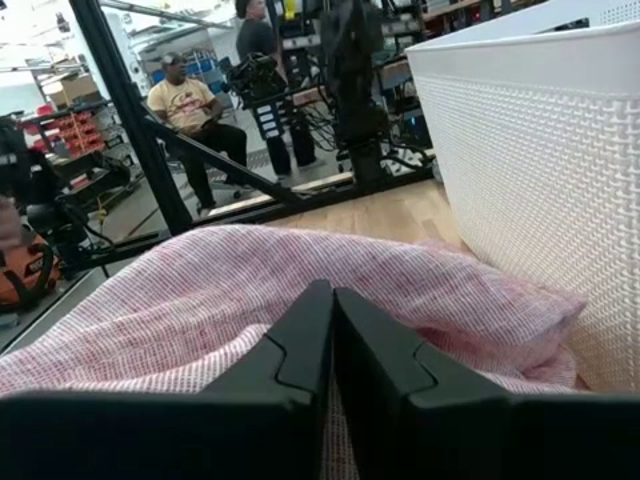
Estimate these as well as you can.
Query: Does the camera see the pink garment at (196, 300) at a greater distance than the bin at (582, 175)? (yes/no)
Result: no
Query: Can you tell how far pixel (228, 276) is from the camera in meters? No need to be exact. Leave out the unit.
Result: 0.13
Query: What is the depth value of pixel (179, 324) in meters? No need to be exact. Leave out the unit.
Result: 0.12
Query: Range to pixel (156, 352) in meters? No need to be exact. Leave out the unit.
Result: 0.11
